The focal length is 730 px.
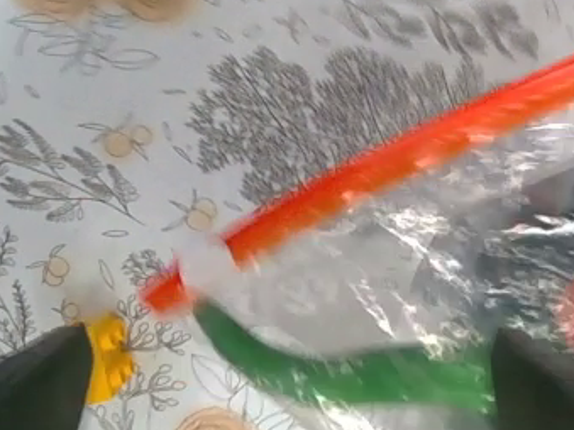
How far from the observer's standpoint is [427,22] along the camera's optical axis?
31.1 centimetres

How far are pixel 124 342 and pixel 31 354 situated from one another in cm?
20.1

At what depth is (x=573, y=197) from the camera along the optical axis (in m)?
0.308

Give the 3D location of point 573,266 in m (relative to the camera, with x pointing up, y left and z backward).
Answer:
(-0.022, -0.122, -0.308)

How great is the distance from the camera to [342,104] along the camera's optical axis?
0.314 meters

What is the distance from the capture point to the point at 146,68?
0.315 metres

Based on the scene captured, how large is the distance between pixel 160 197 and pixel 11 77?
3.21 inches

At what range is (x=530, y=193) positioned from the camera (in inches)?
12.10

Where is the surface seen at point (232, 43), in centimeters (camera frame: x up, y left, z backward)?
(7.3, 2.3, -31.3)

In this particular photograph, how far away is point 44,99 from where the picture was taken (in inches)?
12.47

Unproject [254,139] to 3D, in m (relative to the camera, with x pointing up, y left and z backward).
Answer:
(0.032, 0.014, -0.315)

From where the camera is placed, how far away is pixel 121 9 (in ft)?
1.029

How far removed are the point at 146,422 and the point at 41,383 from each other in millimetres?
213

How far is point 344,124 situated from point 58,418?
0.687ft

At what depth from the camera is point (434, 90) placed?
312 mm

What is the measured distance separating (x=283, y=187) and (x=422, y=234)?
63 millimetres

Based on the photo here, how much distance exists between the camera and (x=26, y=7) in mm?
314

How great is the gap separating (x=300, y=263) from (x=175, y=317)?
0.063m
